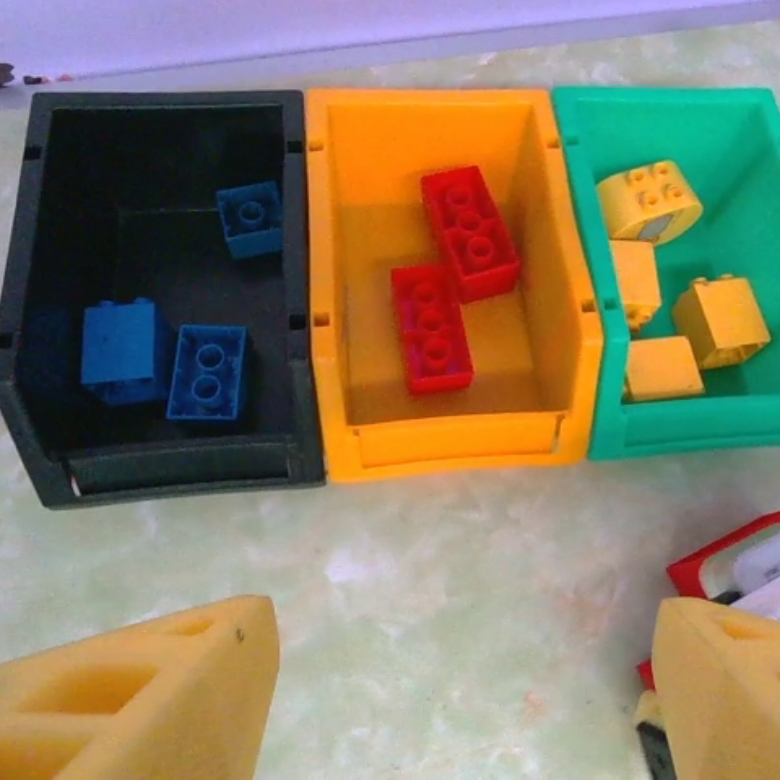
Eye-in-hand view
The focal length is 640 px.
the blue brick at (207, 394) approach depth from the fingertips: 19.7 centimeters
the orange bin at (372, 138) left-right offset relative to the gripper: left 4.9 centimeters
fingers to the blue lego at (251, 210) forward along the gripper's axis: 27.3 centimeters
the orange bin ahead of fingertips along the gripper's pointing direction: 27.2 centimeters
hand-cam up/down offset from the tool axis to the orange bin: up 2.6 centimeters
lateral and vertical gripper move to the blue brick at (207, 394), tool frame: left 12.6 centimeters, down 8.0 centimeters
